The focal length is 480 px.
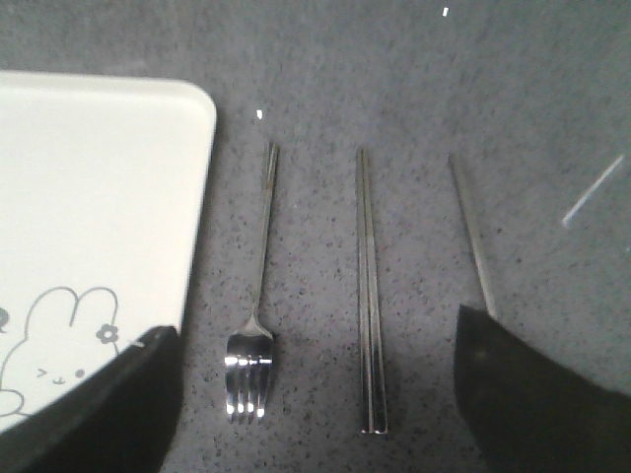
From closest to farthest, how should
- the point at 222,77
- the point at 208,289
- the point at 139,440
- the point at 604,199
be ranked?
the point at 139,440
the point at 208,289
the point at 604,199
the point at 222,77

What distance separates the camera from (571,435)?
70 mm

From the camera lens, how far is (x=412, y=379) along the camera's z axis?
267mm

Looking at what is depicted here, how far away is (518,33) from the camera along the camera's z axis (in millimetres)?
414

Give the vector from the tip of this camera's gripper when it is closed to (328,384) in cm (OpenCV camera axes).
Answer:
(0.6, 5.5, 14.8)

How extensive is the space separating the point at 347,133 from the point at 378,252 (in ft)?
0.318

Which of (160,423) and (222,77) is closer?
(160,423)

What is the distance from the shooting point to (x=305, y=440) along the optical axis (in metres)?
0.251

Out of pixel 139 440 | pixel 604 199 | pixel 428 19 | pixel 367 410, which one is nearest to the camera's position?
pixel 139 440

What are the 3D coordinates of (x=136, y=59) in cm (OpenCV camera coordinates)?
(-13.5, -12.7, 37.6)

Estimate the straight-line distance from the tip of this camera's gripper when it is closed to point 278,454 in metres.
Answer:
0.157

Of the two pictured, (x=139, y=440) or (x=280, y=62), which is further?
(x=280, y=62)

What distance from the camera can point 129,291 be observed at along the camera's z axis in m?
0.283

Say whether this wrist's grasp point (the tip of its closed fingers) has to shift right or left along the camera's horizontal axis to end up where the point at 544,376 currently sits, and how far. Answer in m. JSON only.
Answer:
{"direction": "right", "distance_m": 0.037}

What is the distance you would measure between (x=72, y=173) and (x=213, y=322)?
14.1cm

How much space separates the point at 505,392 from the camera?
9.2 centimetres

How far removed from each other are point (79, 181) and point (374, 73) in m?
0.229

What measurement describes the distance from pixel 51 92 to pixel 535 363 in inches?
14.50

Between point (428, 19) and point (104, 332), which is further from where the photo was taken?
point (428, 19)

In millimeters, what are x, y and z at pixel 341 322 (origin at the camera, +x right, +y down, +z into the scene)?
(17, 57, 281)

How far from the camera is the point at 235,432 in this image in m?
0.251

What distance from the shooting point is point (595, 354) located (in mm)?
278

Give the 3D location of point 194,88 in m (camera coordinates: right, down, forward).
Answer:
(-0.084, -0.097, 0.346)

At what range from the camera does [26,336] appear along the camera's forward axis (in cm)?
26.6

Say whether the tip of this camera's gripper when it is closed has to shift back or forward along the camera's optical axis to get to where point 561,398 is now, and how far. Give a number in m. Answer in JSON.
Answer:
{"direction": "back", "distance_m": 0.039}

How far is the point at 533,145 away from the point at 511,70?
0.076m

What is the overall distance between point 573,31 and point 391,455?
0.378 metres
